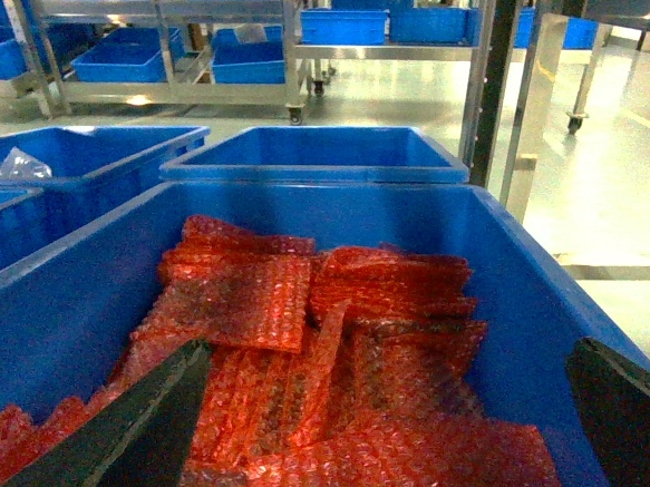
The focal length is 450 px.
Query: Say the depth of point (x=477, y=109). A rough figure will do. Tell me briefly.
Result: Around 71 centimetres.
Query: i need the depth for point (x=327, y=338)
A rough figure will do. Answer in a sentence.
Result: Its depth is about 34 centimetres.
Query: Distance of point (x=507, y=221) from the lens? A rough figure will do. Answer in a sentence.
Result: The depth is 38 centimetres.
